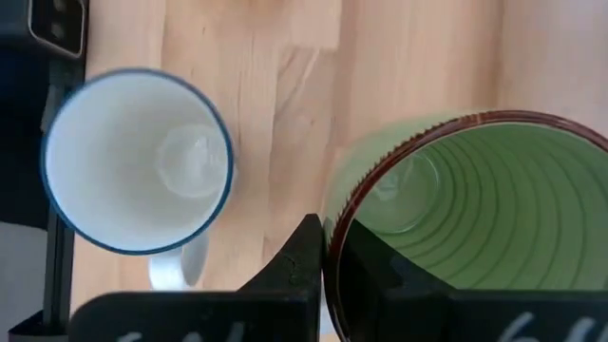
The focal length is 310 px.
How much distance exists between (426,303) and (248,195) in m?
0.22

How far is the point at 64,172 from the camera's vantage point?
13.9cm

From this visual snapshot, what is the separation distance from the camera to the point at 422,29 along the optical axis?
25.7 cm

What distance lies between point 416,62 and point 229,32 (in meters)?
0.15

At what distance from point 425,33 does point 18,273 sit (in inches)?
14.95

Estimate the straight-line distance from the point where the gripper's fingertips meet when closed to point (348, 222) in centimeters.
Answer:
2.9

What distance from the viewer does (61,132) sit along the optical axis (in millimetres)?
136

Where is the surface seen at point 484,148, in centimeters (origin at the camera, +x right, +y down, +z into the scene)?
(7.1, -1.0, 12.0)

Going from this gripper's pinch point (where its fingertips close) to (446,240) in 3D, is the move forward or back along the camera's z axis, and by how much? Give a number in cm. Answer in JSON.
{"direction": "forward", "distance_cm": 3.1}

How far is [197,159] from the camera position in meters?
0.25

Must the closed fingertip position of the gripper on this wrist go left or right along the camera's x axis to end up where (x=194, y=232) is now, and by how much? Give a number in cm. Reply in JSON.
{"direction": "left", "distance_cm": 6.1}

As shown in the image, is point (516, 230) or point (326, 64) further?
point (326, 64)

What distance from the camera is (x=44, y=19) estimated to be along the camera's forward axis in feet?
0.64

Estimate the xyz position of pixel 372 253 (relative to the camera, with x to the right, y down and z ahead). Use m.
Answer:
(0.018, 0.019, 0.076)

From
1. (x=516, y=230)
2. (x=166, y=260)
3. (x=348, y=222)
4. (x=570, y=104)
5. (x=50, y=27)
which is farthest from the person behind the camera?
(x=570, y=104)

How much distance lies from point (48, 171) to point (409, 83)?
248mm

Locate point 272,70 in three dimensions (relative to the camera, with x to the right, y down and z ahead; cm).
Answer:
(-2.4, -8.3, 24.9)

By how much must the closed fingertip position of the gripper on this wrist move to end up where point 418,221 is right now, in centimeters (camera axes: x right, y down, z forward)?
(4.6, 0.5, 4.1)

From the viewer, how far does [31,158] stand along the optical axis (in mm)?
238

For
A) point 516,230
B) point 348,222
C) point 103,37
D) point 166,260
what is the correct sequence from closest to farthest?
point 348,222 → point 516,230 → point 166,260 → point 103,37

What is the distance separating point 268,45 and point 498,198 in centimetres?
19.7

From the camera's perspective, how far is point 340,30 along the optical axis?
252mm

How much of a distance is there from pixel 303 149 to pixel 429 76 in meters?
0.12

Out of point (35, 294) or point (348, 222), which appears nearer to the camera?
point (348, 222)

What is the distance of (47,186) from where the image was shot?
136 mm

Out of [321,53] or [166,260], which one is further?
[321,53]

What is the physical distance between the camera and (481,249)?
130 mm
